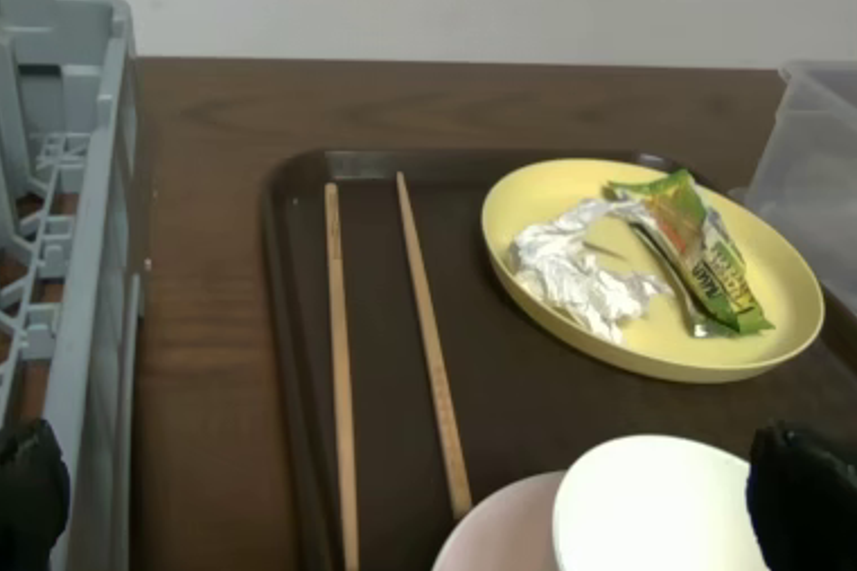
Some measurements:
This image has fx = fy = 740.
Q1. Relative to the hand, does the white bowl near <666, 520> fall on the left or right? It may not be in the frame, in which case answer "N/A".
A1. My answer: right.

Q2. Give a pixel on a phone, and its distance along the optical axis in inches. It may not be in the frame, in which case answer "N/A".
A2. N/A

